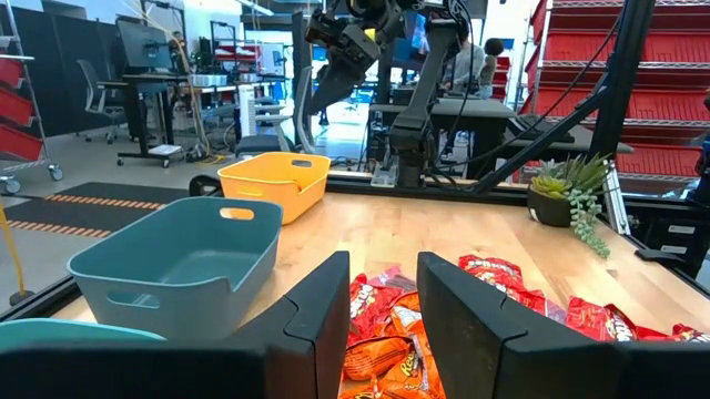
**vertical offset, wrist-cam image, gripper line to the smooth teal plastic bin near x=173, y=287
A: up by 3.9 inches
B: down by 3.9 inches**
B

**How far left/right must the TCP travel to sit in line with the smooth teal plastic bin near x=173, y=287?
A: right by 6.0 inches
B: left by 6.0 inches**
B

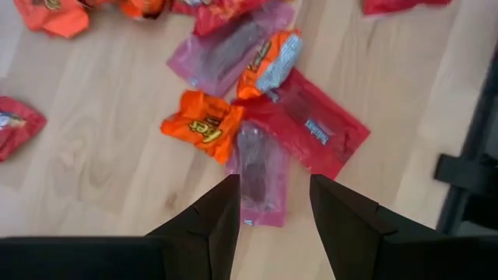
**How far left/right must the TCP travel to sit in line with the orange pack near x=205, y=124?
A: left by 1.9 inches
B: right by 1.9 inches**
A

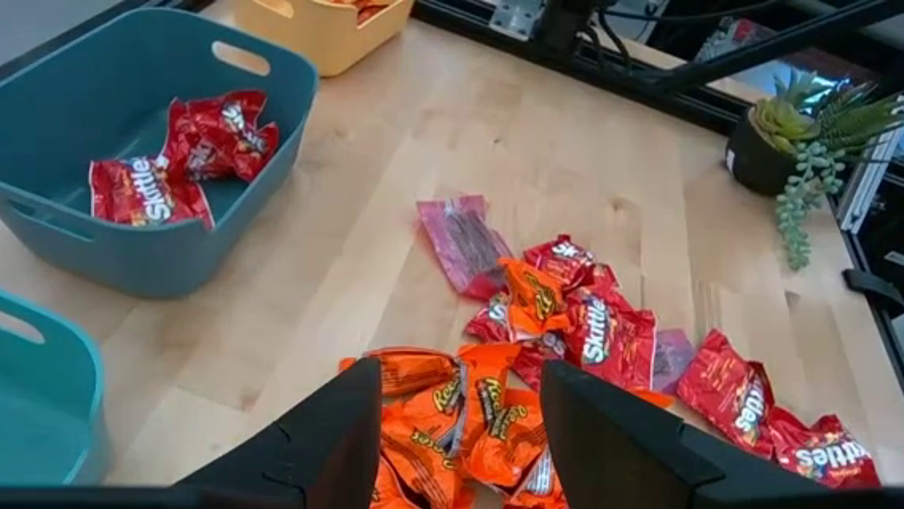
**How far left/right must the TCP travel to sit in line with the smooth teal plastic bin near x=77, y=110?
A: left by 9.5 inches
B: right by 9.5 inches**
A

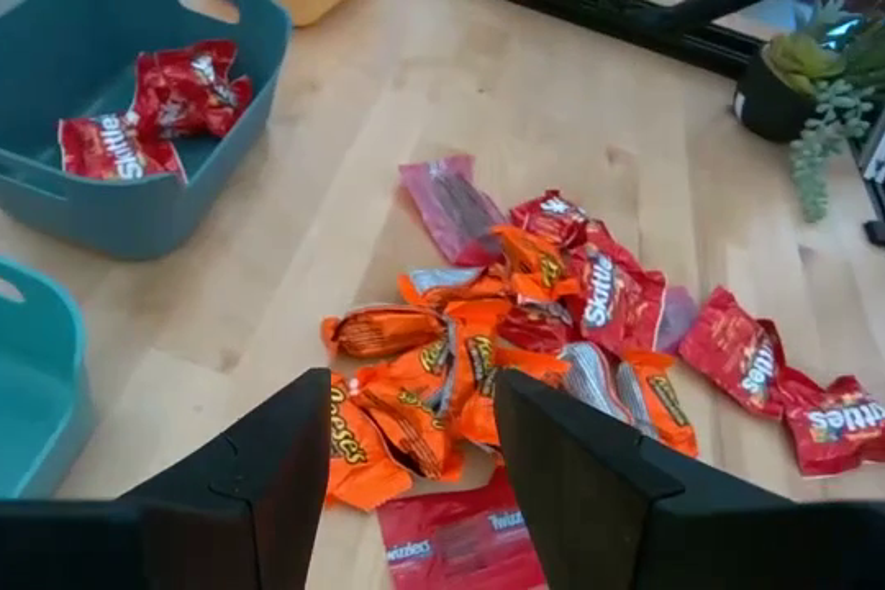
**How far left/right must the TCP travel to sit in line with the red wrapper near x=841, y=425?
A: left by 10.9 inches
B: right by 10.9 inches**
B

